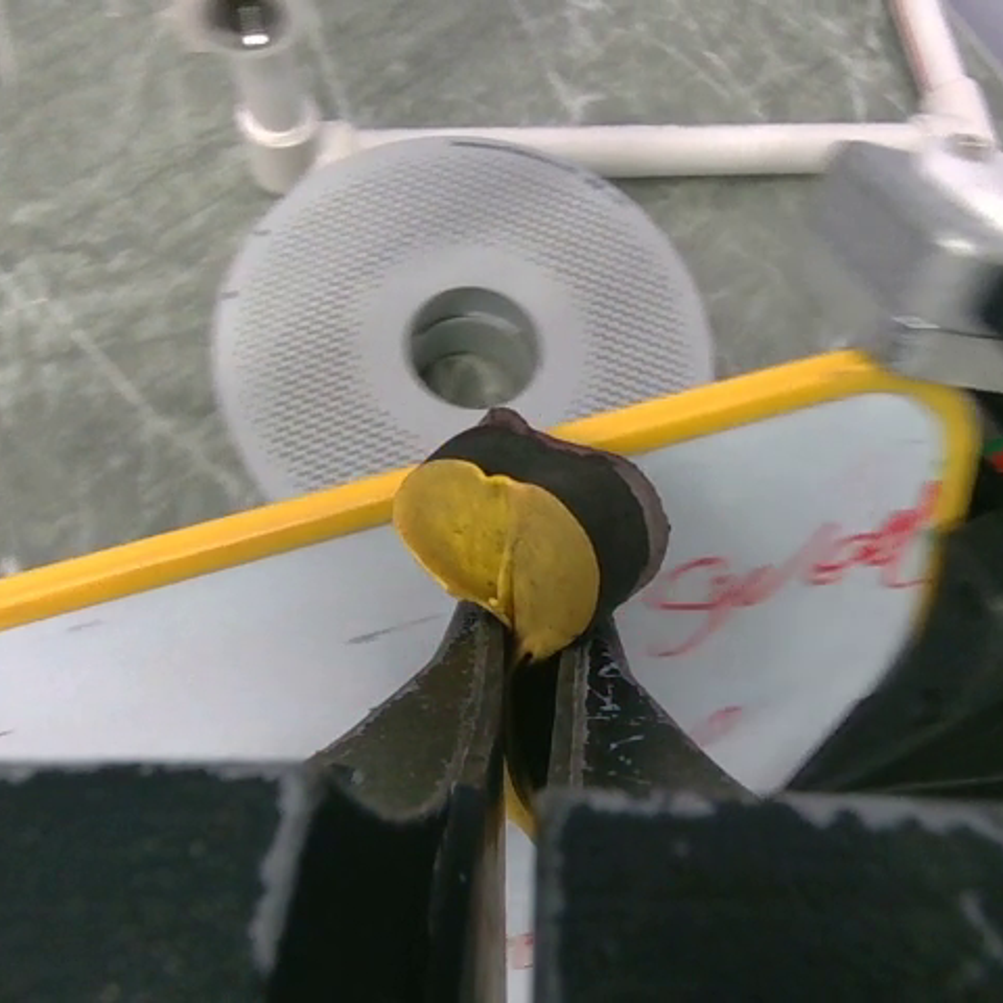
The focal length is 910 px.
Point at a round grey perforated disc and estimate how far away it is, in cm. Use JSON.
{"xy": [458, 283], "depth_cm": 37.2}
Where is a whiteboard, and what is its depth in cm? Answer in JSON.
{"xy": [224, 667], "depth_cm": 14.8}
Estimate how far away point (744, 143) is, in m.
0.472
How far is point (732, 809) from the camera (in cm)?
3.3
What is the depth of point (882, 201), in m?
0.136
